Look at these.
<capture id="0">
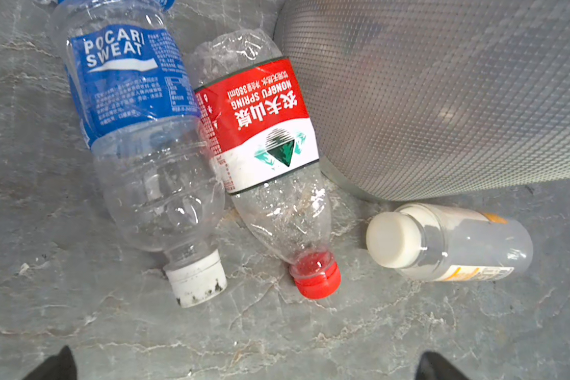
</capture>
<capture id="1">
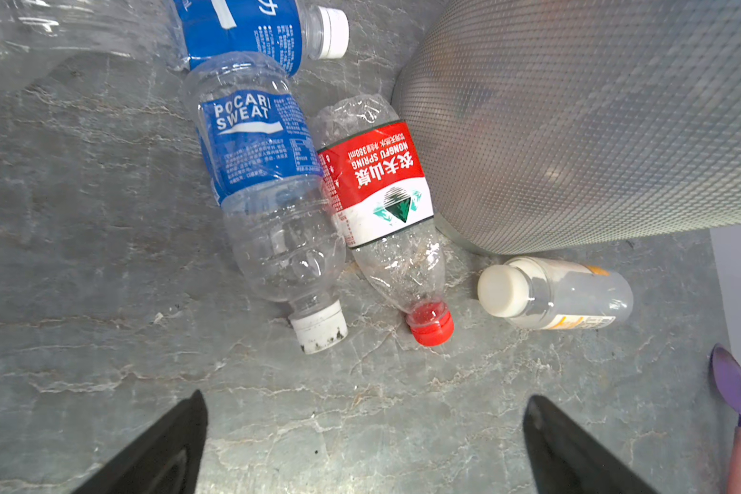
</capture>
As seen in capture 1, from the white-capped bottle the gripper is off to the left.
